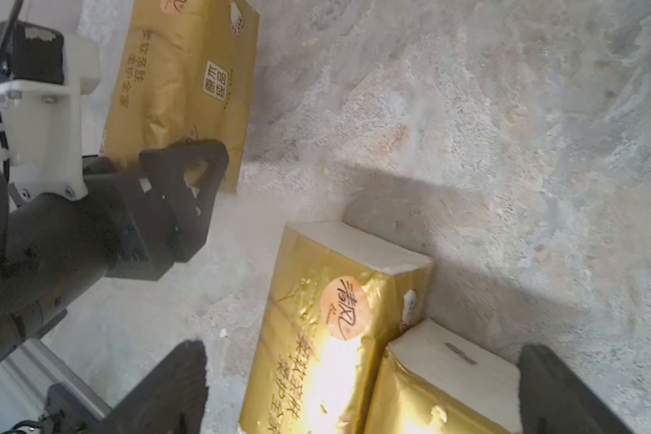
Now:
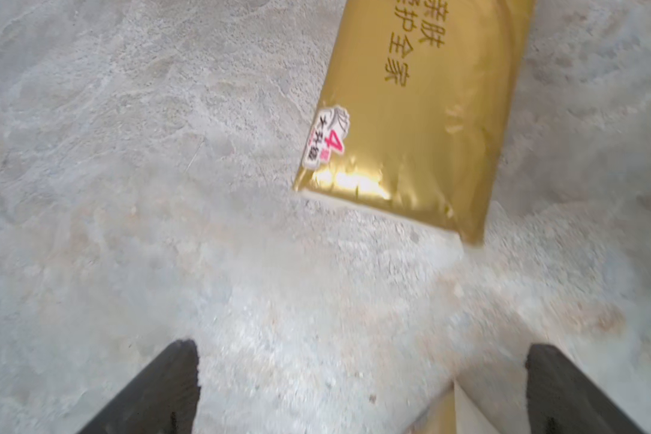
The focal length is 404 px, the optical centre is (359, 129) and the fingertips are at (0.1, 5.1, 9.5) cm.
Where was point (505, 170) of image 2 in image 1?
[324, 90]
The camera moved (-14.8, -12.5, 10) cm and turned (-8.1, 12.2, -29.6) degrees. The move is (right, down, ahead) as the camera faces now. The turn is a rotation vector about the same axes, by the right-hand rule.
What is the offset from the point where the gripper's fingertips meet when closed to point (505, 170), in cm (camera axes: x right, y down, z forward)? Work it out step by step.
In image 1: (324, 90)
Lens distortion: small
With the camera's turn undone = (324, 90) rotated by (8.1, -12.2, 29.6) degrees = (277, -5)
Parallax in x = 277 - 505 = -228 px
Pixels from centre = 277 - 359 = -82 px
Depth = (focal length * move right - pixels from centre * move ahead) / parallax = (404 * (-14.8) - (-82) * 10) / (-228) = (-5979.2 - (-820)) / (-228) = -5159.2 / (-228) = 22.6 cm
Right of the camera = (x - centre x) * depth / focal length = (505 - 359) * 22.6 / 404 = 8.2 cm
Down from the camera = (y - centre y) * depth / focal length = (170 - 129) * 22.6 / 404 = 2.3 cm
From the fingertips = (right, down, depth) - fingertips = (8.2, 2.3, 22.6) - (0.1, 5.1, 9.5) = (8.1, -2.8, 13.1) cm
Would the fingertips close on that exact spot? no
